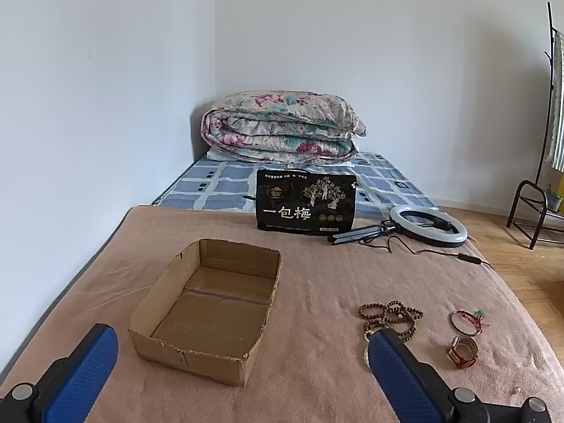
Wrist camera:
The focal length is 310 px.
Which horizontal direction does the cardboard box at pixel x=201, y=319 take toward the black snack bag at pixel x=292, y=200 in this image, right or left?
Answer: right
Is the gripper opening of 20 centimeters wide enough to fit around the black snack bag at pixel x=292, y=200? Reply YES or NO.
Answer: YES
Seen from the camera, does the cardboard box at pixel x=201, y=319 have to move closer or farther to get over to the black snack bag at pixel x=292, y=200?
Answer: farther
If the gripper fingers can only open to 10 centimeters, is the cardboard box at pixel x=201, y=319 narrow enough to fit between them? Reply YES or NO.
Answer: NO
Looking at the frame, which way is the cardboard box at pixel x=201, y=319 from the black snack bag at pixel x=292, y=200, up or down?
Answer: down
